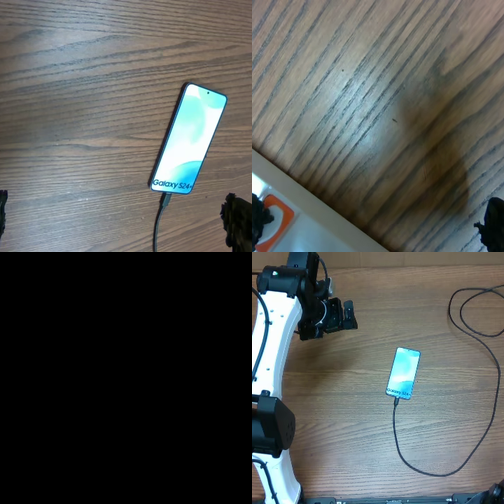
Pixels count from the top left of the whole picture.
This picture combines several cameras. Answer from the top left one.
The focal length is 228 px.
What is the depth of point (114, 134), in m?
0.286
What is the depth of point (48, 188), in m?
0.276
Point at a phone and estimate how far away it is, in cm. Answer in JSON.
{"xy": [188, 139], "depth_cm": 31.8}
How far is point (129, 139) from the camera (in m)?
0.295
